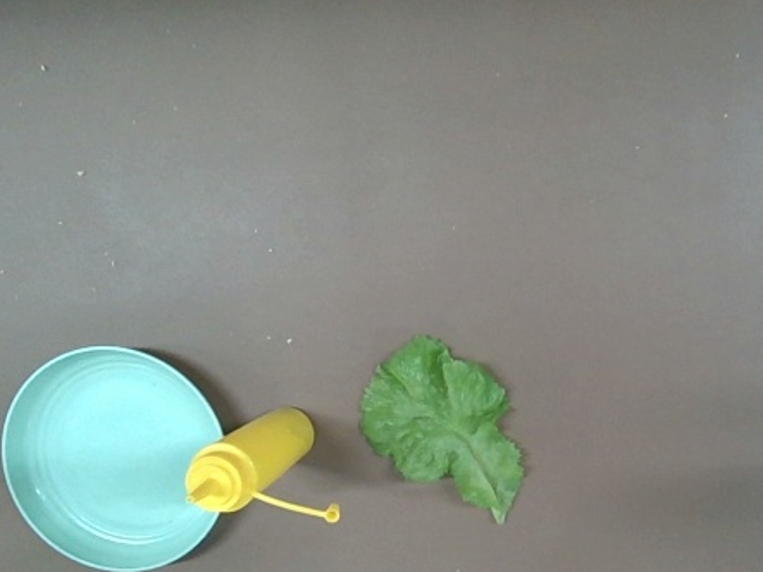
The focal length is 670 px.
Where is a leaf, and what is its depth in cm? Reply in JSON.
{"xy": [431, 405], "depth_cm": 55.6}
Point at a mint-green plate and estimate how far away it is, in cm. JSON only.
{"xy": [107, 426], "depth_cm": 58.0}
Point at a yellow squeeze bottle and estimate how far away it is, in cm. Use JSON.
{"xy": [229, 474], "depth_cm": 42.8}
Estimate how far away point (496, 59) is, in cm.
52.6
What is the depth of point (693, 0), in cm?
51.2
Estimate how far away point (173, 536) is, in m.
0.58
